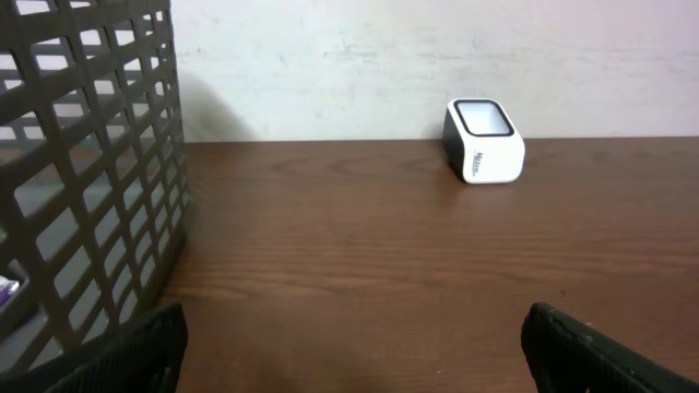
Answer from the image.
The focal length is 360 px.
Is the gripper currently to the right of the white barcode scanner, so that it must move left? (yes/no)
No.

